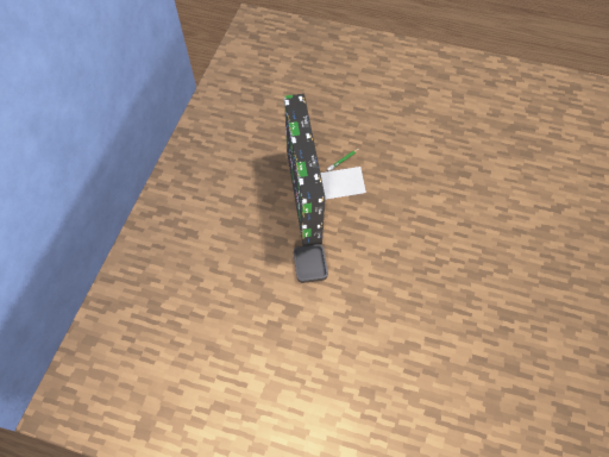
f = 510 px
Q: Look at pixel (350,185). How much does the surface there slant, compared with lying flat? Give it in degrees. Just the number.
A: 19
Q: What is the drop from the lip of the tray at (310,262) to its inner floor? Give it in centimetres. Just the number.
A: 0.8
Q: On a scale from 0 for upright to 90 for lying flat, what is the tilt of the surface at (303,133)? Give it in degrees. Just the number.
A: 90
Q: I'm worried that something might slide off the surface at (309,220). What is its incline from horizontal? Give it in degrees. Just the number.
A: 90
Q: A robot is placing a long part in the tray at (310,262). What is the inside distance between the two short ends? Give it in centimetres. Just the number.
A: 6.2
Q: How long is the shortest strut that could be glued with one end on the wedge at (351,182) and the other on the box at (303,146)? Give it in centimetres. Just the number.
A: 1.3
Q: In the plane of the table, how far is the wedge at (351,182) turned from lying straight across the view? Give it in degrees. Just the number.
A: 11
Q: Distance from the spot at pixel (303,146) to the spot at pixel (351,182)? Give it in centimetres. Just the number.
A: 18.8
